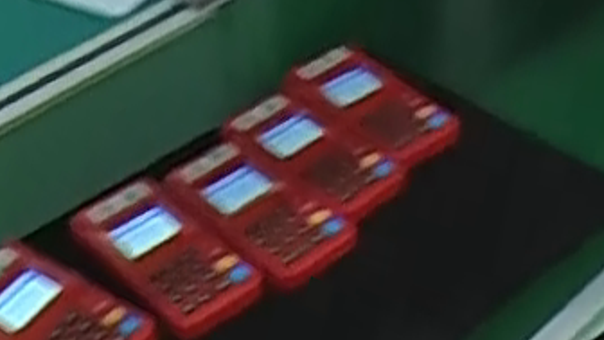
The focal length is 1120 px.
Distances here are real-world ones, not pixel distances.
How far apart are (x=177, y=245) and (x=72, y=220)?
68 millimetres

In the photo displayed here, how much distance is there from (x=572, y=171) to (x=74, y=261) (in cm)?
33.5

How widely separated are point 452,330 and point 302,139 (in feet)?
0.581

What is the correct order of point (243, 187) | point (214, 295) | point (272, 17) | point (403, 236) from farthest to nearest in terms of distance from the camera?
point (272, 17) > point (403, 236) > point (243, 187) > point (214, 295)

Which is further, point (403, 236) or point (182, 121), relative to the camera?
point (182, 121)

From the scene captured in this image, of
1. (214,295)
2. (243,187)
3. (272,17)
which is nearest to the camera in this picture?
(214,295)

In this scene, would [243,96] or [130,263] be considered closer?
[130,263]

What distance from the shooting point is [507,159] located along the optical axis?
76.8 centimetres

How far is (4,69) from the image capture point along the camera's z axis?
3.357 feet

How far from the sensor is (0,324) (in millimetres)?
636

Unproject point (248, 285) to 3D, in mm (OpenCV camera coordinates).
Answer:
(-31, 67, 655)

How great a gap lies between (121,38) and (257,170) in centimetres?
31.0

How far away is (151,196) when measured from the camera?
710mm

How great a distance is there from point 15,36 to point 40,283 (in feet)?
1.321

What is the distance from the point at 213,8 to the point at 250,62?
75mm

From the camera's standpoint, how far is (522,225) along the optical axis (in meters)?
0.804

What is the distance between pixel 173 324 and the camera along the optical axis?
631 mm

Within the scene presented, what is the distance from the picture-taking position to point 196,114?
42.16 inches

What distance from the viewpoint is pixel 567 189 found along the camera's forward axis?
2.534ft

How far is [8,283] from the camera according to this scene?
2.170 ft

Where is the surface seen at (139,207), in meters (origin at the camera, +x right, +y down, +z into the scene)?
(-0.103, 0.024, 0.709)

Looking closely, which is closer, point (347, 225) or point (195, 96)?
point (347, 225)

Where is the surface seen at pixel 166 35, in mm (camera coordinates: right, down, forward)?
(-122, -121, 1012)
